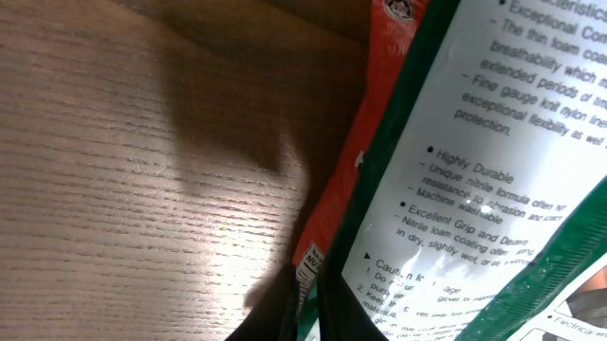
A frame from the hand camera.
what depth is point (303, 146) at
Round it. roughly 12 cm
Which sits in front relative to the camera, point (29, 157) or point (236, 297)? point (29, 157)
Which one is closer up, point (442, 66) or point (189, 55)? point (442, 66)
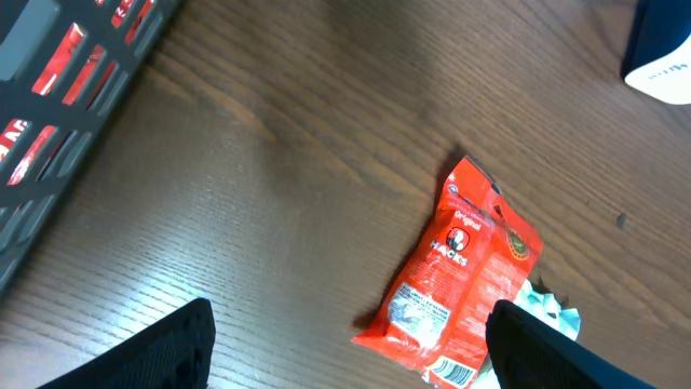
what depth is point (462, 185) at
Round it. roughly 28 cm
Which sits in front relative to the camera, point (545, 311) or point (296, 45)? point (296, 45)
Which one is closer up, point (328, 208) or point (676, 268)? point (328, 208)
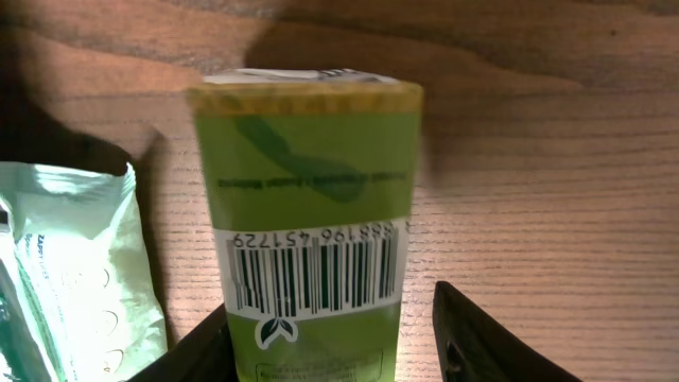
what depth is point (105, 159) at
Round it. roughly 12 cm
Which sits in front relative to the camera, point (305, 67) or point (306, 334)? point (306, 334)
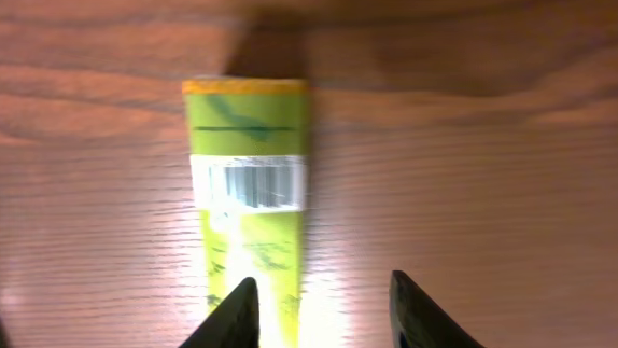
what depth is point (353, 219) at
Round it. roughly 18 cm
Which sits in front relative to the camera, point (448, 251) or point (311, 50)? point (311, 50)
